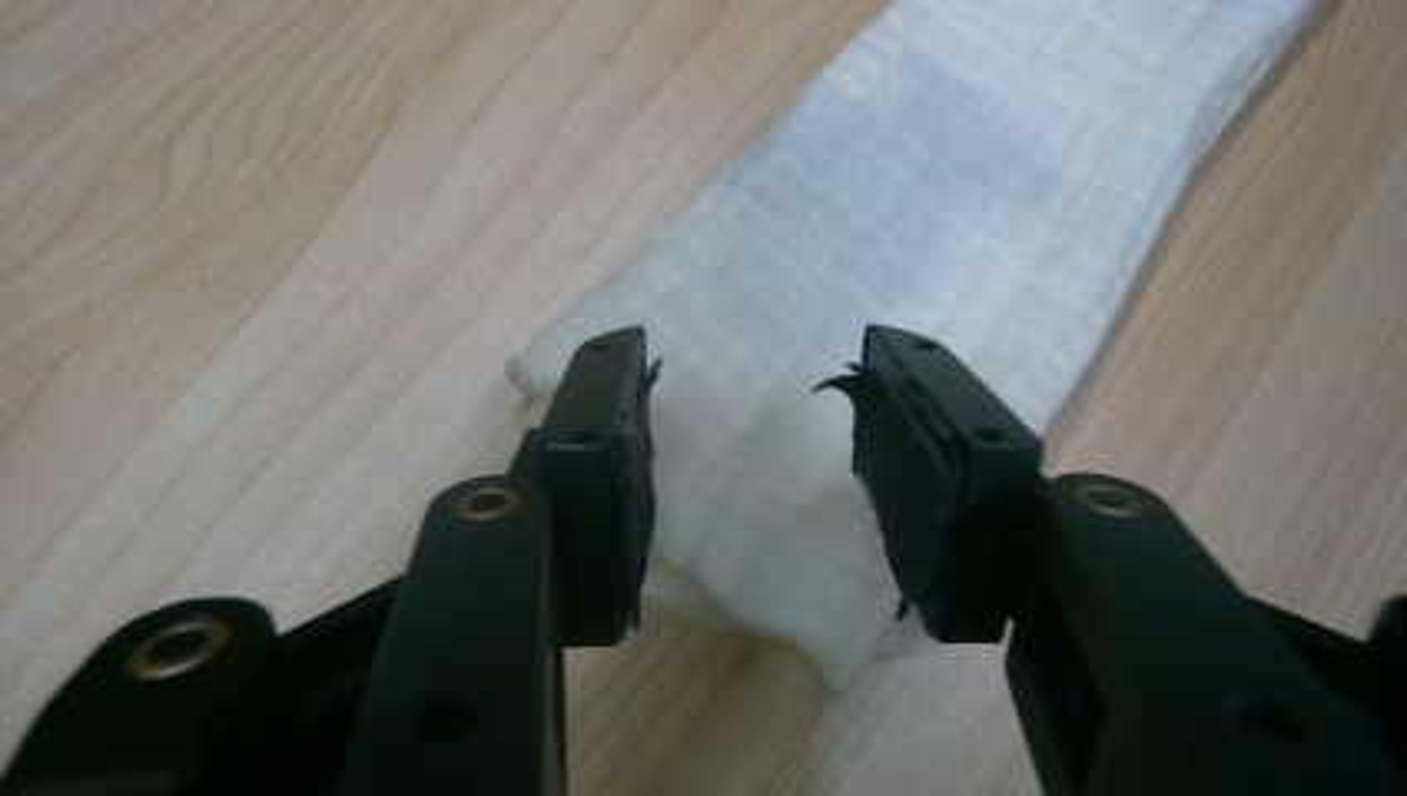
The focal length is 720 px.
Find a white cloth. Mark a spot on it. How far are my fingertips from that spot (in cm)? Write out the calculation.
Where the fingertips would meet: pixel (767, 411), depth ~ 11.2 cm
White cloth: pixel (944, 203), depth ~ 15.5 cm
Ahead = object depth - fingertip depth = 15.5 - 11.2 = 4.3 cm
Right of the fingertips ~ 4.2 cm
Down from the fingertips ~ -4.4 cm
Distance = sqrt(ahead**2 + right**2 + down**2) = sqrt(4.3**2 + 4.2**2 + (-4.4)**2) = 7.4 cm
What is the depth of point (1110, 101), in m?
0.168
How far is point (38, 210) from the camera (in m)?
0.141
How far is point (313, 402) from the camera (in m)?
0.132
